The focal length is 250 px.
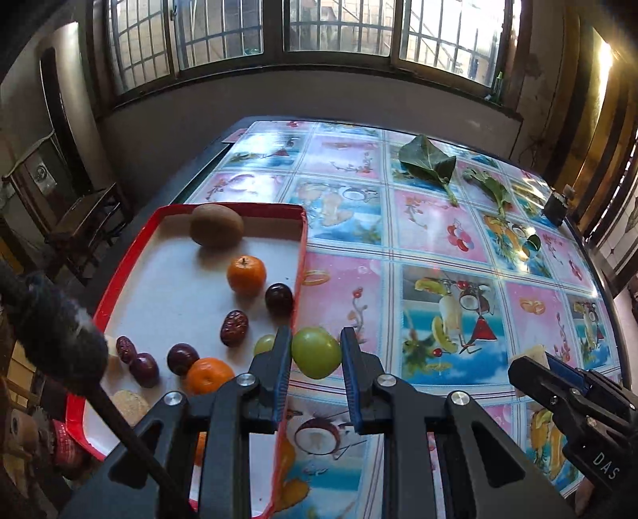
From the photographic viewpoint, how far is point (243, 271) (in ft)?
0.67

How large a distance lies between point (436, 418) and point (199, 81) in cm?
152.1

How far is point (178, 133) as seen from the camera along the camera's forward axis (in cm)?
115.3

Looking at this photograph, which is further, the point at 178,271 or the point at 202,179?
the point at 202,179

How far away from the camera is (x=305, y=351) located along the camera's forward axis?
110mm

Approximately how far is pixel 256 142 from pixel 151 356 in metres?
0.42

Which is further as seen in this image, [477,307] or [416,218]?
[416,218]

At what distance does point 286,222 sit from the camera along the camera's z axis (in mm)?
273

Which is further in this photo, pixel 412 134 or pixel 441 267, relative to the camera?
pixel 412 134

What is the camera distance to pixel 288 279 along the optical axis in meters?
0.23

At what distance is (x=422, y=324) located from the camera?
0.683 ft

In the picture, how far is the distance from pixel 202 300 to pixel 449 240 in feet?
0.95

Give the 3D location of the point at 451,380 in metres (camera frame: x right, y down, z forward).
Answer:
(0.117, 0.095, 0.174)

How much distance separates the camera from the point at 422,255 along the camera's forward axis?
0.851 feet

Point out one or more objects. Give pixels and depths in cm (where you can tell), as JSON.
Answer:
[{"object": "mandarin", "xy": [246, 274], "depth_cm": 20.3}, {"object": "desk", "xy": [439, 240], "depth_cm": 27.6}, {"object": "small dark box", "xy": [556, 208]}, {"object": "red tray", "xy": [300, 256]}, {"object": "brown kiwi", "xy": [216, 224], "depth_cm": 23.5}, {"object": "green grape", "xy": [316, 352], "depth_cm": 11.0}]

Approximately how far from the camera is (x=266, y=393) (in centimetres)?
7.6

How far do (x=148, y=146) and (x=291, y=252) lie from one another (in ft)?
5.40

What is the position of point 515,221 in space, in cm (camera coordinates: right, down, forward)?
(34.6, -8.3, 31.7)
